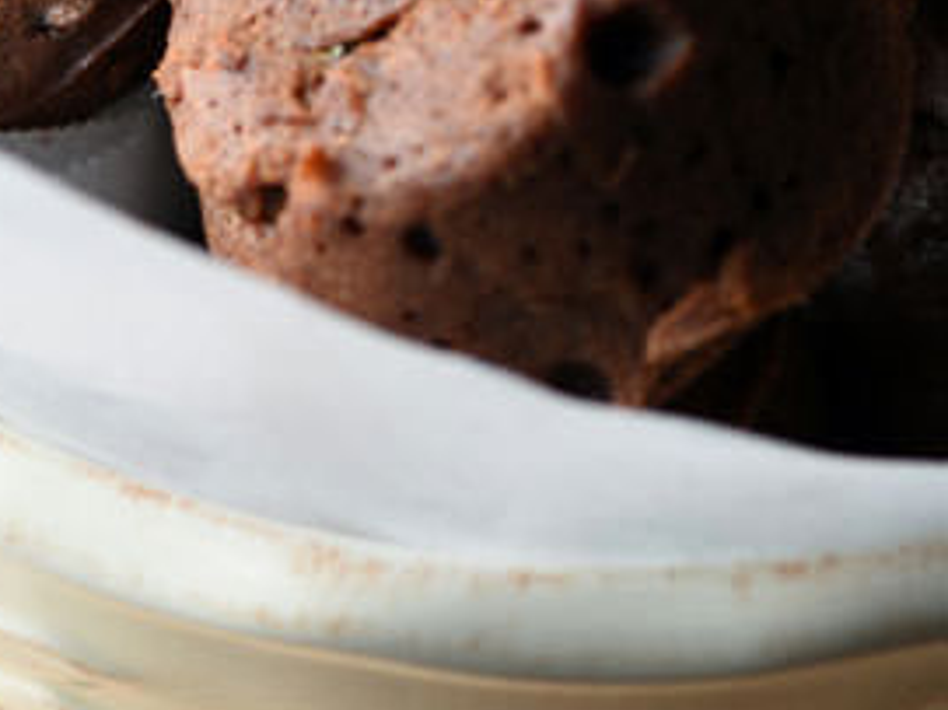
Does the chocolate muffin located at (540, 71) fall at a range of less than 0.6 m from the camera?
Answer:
Yes.
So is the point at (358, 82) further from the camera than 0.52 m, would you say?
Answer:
No.
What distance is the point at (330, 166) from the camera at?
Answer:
0.261 m or so.
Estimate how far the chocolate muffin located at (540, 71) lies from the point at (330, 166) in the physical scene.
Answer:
That's roughly 0.016 m.
